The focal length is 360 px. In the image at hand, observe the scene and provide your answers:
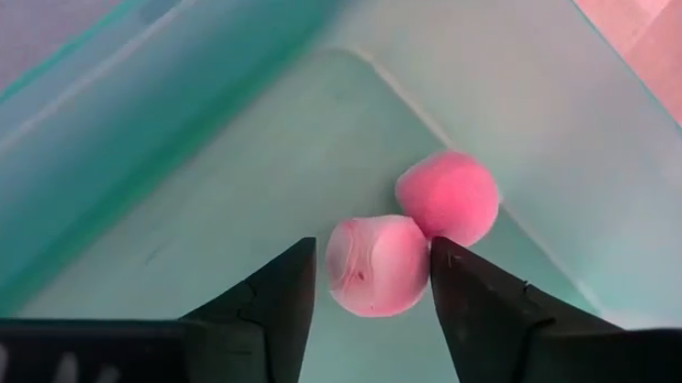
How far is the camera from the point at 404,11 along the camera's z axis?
0.463 ft

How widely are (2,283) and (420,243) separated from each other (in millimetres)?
122

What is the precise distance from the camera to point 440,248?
3.84 inches

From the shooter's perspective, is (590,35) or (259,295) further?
(590,35)

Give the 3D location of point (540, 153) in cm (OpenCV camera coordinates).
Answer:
(8.3, -1.6, 14.8)

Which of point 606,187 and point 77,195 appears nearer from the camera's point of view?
point 77,195

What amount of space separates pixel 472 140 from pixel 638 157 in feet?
0.270

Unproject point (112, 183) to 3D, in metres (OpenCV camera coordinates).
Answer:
(-0.071, -0.003, 0.111)

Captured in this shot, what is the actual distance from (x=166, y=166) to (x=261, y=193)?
31 mm

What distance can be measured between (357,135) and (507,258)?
0.251ft

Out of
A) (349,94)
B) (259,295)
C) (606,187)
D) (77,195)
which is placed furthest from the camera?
(606,187)

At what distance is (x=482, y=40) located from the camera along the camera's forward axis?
0.482 feet

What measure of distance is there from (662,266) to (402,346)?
0.124 m

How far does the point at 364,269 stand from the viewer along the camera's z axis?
0.104m

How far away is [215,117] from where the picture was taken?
0.390ft

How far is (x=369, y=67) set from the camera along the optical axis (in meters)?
0.134

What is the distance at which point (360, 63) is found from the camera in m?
0.134

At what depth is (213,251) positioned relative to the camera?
0.389 ft

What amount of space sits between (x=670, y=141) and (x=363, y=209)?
0.490 ft

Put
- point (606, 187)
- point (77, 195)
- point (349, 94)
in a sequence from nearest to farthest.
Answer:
point (77, 195) → point (349, 94) → point (606, 187)

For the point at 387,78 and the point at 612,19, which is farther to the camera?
the point at 612,19

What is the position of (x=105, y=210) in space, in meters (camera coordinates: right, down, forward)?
(-0.074, 0.006, 0.111)

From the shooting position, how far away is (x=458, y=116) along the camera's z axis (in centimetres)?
14.2
